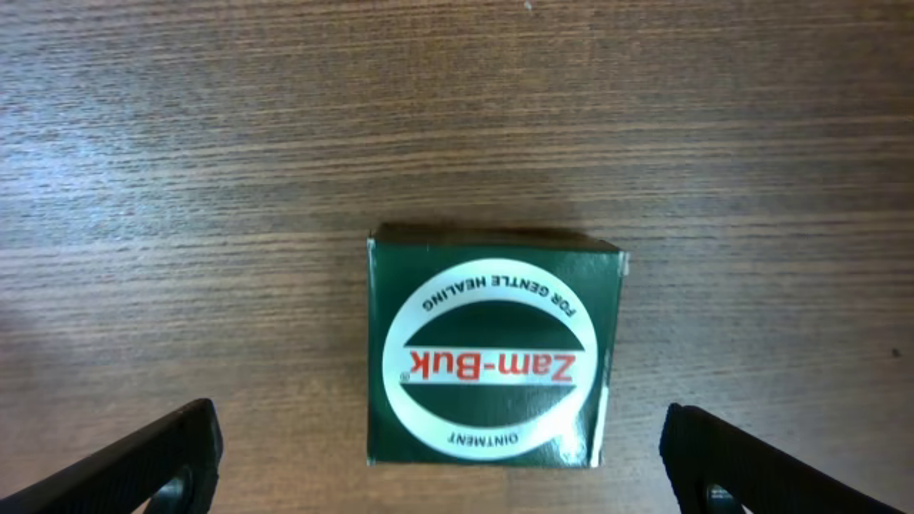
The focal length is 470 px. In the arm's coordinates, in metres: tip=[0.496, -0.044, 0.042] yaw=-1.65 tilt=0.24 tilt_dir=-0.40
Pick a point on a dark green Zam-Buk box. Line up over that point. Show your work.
Dark green Zam-Buk box: pixel (493, 309)
Where the gripper would land: (444, 369)
Error right in the picture ≈ 0.013 m
Error up in the picture ≈ 0.016 m
Picture right, in the arm's axes = (cos(yaw), sin(yaw)) = (cos(-1.65), sin(-1.65)) = (-0.079, -0.997)
Picture up, in the arm's axes = (-sin(yaw), cos(yaw)) = (0.997, -0.079)
Move = error right * picture right + error up * picture up = 0.013 * (-0.079, -0.997) + 0.016 * (0.997, -0.079) = (0.015, -0.014) m
New position = tip + move = (0.496, -0.044) + (0.015, -0.014) = (0.511, -0.058) m
Distance to move = sqrt(0.015^2 + (-0.014)^2) = 0.021 m
Lined up to begin with (within 0.02 m)? 0.021 >= 0.02, so no
